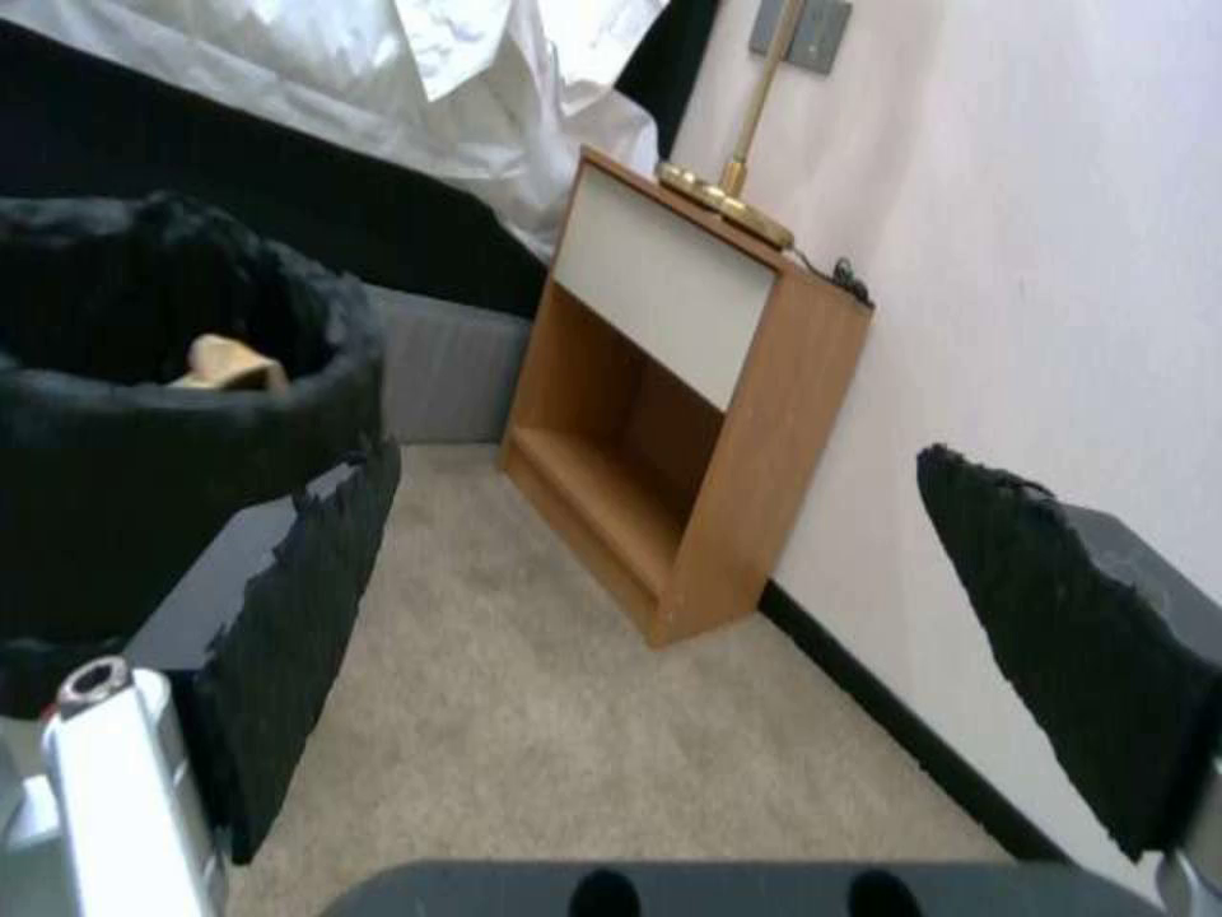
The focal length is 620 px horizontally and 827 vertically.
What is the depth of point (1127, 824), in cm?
8.0
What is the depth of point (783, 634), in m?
1.077
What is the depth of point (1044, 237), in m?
0.853
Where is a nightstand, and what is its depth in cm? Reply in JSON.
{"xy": [674, 419], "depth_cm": 122.8}
